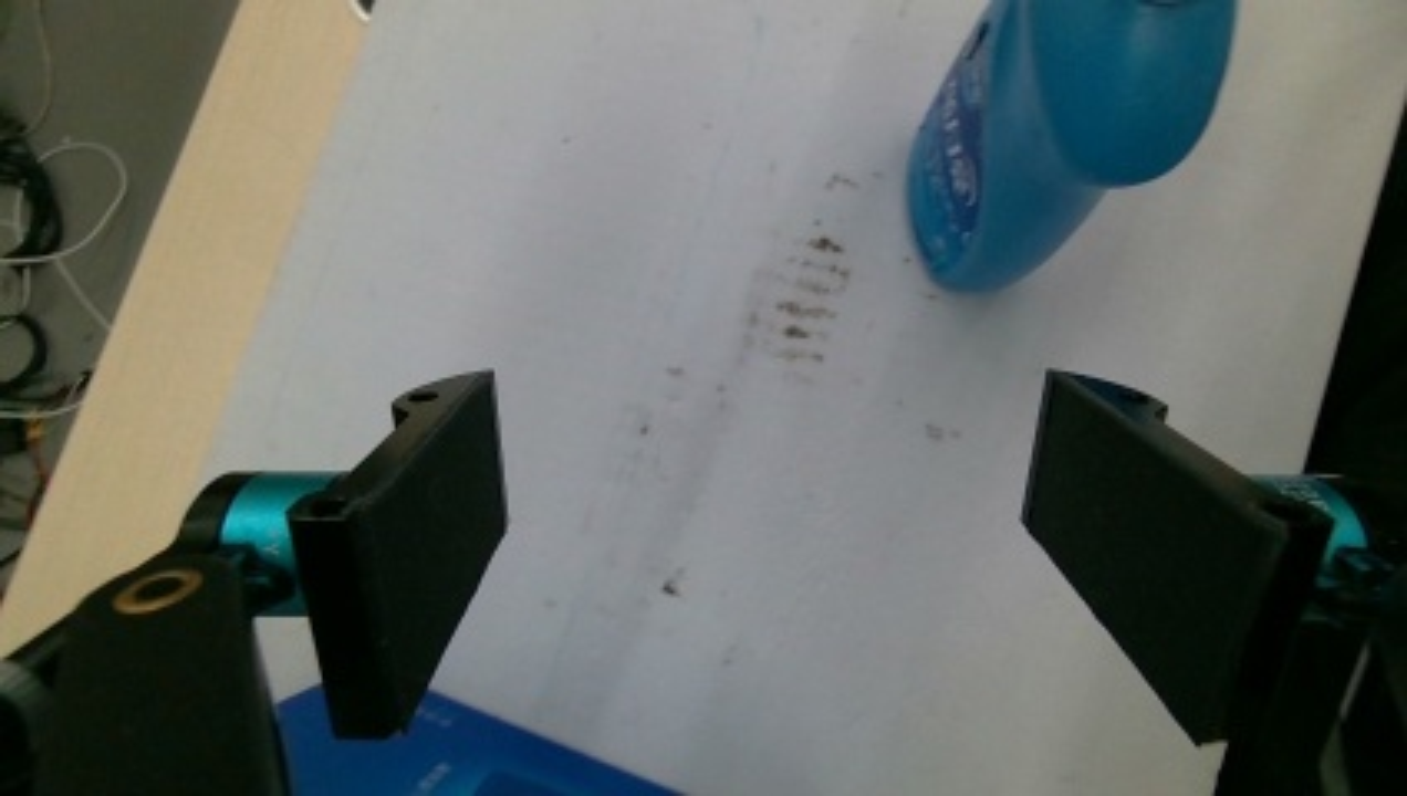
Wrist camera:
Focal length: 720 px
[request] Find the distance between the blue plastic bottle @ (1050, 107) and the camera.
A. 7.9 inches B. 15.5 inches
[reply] A.
